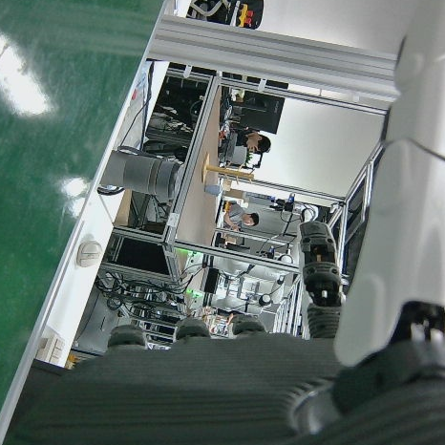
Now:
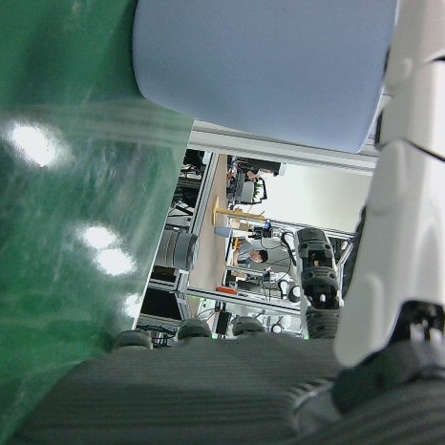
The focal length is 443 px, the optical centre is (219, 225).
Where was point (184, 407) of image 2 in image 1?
on the gripper
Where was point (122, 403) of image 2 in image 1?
on the gripper
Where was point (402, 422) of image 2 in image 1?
on the gripper
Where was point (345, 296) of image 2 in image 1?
on the gripper
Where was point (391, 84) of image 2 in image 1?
moved
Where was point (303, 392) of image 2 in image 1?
on the gripper
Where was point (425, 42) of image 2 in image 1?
moved
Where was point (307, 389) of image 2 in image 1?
on the gripper
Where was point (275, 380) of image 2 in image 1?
on the gripper
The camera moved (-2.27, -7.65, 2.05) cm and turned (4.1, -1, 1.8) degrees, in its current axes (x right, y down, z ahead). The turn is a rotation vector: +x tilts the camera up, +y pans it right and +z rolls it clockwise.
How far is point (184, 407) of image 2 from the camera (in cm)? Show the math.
Match in image 1: it moves with the camera, so can't triangulate
Depth by eye ~ 7.9 cm
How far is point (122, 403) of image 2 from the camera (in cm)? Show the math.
Match in image 1: it moves with the camera, so can't triangulate
Depth by eye ~ 8.2 cm
